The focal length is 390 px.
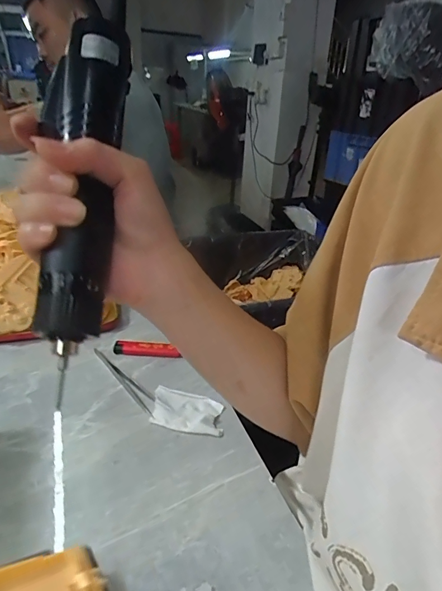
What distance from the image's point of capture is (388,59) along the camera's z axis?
1482mm

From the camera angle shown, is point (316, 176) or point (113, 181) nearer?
point (113, 181)

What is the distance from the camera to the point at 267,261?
1168mm

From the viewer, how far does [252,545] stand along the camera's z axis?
0.286m

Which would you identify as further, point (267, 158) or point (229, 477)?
point (267, 158)

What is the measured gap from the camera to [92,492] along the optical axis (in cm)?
31.7

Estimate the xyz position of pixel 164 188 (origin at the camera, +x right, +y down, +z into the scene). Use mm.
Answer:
(-197, -374, 1371)

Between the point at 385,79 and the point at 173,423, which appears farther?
the point at 385,79

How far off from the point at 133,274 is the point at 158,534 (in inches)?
7.80

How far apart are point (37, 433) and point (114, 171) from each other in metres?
0.272

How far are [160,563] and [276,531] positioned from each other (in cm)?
8.6

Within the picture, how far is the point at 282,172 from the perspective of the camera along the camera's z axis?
2.800 m

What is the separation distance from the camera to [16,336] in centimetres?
48.5

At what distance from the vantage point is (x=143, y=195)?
21.9cm

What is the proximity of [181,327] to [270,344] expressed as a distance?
0.257ft

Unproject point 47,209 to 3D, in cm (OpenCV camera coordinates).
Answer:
(-8.9, -4.4, 20.2)

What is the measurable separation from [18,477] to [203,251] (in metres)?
0.822

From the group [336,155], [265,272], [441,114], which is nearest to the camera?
[441,114]

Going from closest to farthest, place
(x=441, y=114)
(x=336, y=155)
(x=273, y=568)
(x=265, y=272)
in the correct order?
(x=441, y=114) → (x=273, y=568) → (x=265, y=272) → (x=336, y=155)

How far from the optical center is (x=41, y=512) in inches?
11.92

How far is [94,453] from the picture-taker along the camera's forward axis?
350mm

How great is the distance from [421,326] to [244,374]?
13.3cm

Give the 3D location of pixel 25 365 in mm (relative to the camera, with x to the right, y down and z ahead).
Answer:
(-222, 79, 453)
